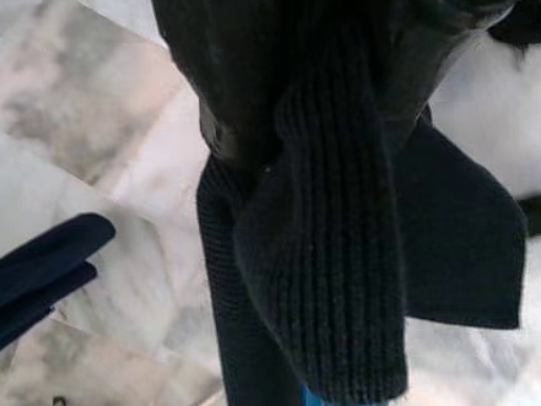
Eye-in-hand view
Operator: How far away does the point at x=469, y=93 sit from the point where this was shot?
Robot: 0.701 metres
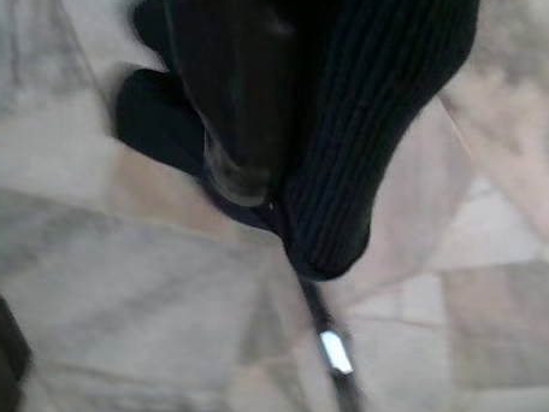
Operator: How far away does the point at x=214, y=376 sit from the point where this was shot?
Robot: 0.791 metres
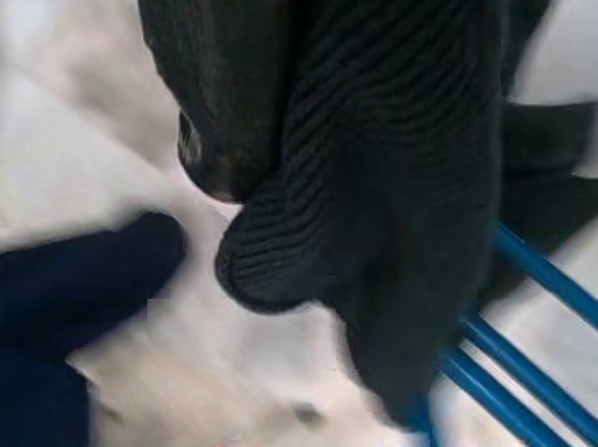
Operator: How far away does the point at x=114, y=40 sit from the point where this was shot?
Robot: 0.910 metres
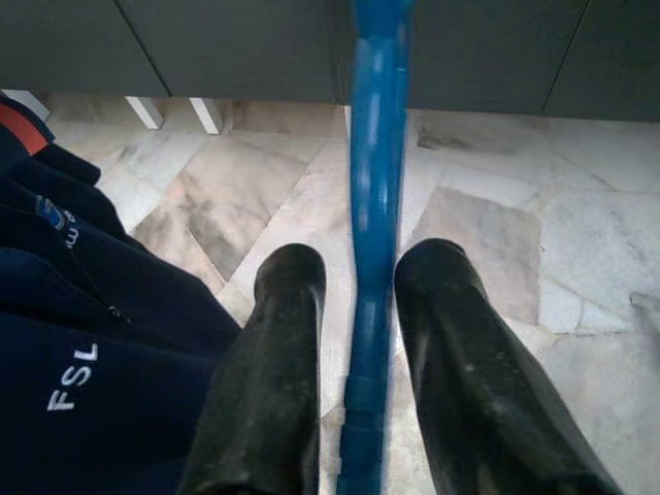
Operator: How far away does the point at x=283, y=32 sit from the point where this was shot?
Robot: 0.652 metres
